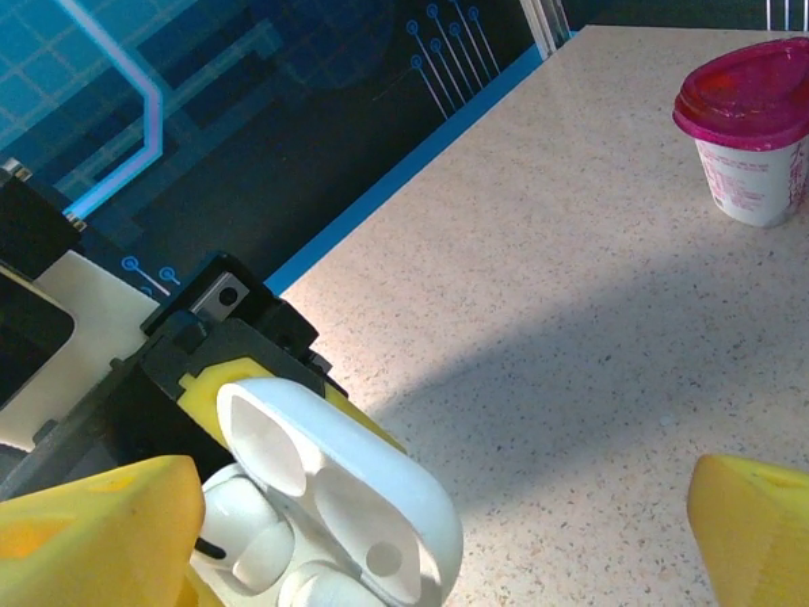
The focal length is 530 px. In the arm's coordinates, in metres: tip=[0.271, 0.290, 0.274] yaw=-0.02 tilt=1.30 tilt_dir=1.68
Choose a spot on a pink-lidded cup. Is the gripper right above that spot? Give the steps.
Pink-lidded cup: pixel (751, 106)
Where the gripper would land: (443, 484)
Error right in the image ~ 0.155 m
Error up in the image ~ 0.282 m
Image right, in the arm's axes = (cos(yaw), sin(yaw)) = (cos(-0.02), sin(-0.02)) = (1.000, -0.020)
Image up, in the arm's axes = (-sin(yaw), cos(yaw)) = (0.020, 1.000)
Move = error right * image right + error up * image up = 0.155 * (1.000, -0.020) + 0.282 * (0.020, 1.000) = (0.161, 0.279) m
Goal = tip + move = (0.271, 0.290) + (0.161, 0.279) = (0.432, 0.569) m
Distance to move = sqrt(0.161**2 + 0.279**2) = 0.322 m
Lined up (within 0.02 m)? 0.322 >= 0.02, so no
